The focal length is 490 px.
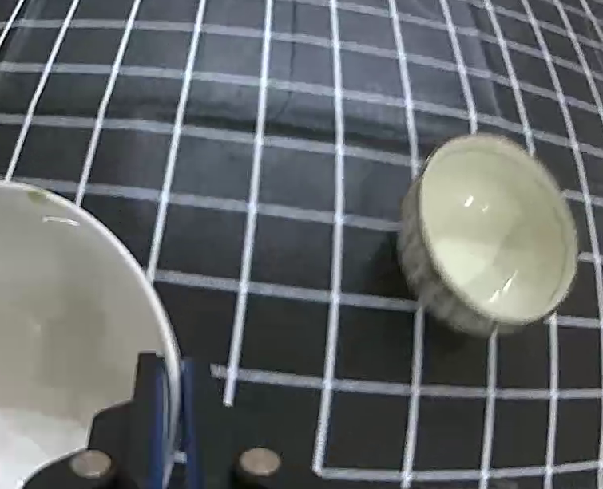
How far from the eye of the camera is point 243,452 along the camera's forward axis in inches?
3.37

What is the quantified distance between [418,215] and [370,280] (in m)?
0.06

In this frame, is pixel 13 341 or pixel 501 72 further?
pixel 501 72

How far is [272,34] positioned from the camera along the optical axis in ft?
1.10

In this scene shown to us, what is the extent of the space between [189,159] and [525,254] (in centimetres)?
21.3

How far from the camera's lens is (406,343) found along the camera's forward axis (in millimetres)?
268

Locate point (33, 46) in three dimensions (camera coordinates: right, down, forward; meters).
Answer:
(-0.191, -0.151, 0.301)

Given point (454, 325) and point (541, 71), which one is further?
point (541, 71)

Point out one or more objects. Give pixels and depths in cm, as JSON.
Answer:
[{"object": "table", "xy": [249, 82], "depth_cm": 31.4}, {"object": "small green bowl", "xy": [489, 250], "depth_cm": 29.3}]

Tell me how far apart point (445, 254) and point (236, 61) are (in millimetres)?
187

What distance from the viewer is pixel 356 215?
291mm

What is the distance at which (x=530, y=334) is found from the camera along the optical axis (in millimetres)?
285

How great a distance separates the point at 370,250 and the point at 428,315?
0.05 meters

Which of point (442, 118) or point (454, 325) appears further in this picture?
point (442, 118)

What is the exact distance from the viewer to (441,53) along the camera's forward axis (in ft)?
1.17

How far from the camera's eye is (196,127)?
0.29 meters

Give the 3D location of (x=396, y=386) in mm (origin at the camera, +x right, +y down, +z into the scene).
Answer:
(55, 76, 258)

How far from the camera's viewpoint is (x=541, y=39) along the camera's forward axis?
0.40 metres
